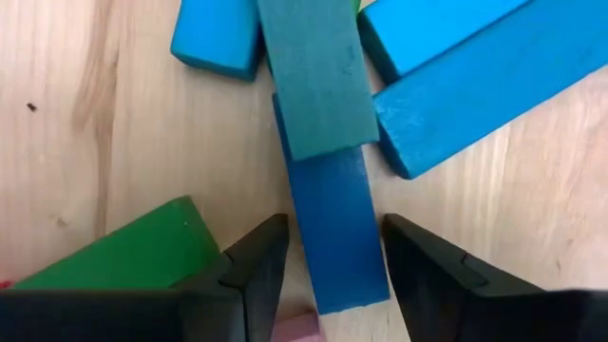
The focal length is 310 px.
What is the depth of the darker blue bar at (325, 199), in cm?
9.0
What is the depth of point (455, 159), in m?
0.10
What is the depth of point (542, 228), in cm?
10.7
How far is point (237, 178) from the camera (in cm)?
10.0
